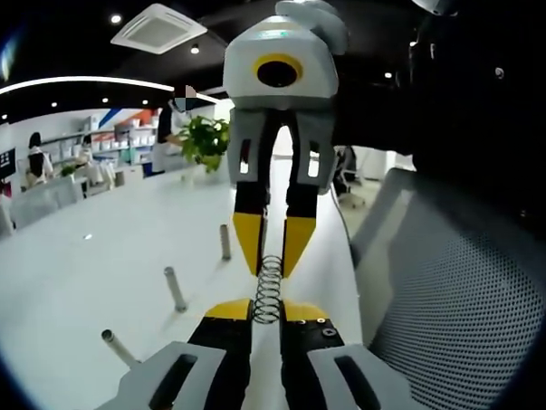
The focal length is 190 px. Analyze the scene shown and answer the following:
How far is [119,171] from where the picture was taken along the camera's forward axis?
88.24 inches

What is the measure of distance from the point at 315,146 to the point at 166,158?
1568mm

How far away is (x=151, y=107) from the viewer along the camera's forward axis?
12.862ft

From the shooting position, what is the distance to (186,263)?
27.2 centimetres

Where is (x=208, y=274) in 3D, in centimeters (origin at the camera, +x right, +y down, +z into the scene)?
(-9.2, 9.9, 25.1)

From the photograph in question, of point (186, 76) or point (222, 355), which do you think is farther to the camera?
point (186, 76)

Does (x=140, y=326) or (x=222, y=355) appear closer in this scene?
(x=222, y=355)

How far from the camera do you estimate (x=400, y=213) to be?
23.9 centimetres

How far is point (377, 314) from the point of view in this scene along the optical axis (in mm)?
185

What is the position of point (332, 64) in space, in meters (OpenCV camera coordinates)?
(0.037, -0.088, 0.092)

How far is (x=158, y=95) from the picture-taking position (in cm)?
389.9

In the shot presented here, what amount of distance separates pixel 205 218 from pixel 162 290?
0.265 metres

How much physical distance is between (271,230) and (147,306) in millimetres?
277

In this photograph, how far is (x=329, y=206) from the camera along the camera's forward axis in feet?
1.801

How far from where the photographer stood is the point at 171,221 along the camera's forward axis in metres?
0.432

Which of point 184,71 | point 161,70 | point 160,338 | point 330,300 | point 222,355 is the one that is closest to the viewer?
point 222,355

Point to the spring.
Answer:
(270, 289)

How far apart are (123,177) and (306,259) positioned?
3.125m
